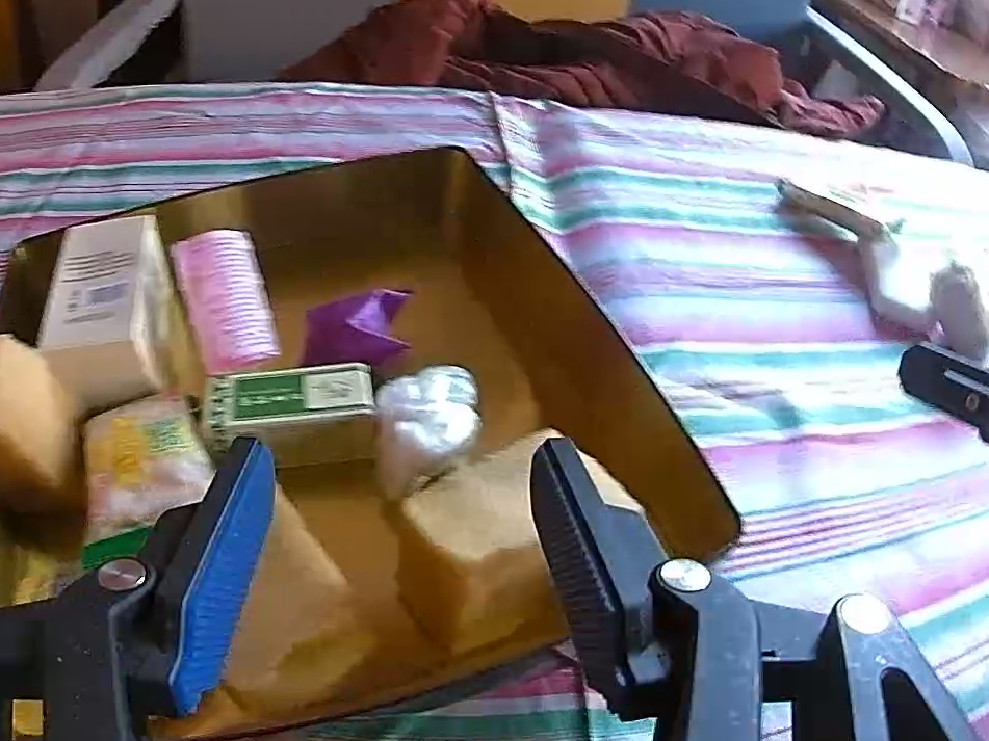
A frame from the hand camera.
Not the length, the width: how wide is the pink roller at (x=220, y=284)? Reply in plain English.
It measures about 3.8 centimeters.
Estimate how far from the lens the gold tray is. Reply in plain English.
Depth: 35.3 centimeters.
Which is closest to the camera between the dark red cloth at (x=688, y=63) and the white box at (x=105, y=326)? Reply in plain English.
The white box is the nearer one.
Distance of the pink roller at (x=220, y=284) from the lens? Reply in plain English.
Approximately 28.6 centimeters.
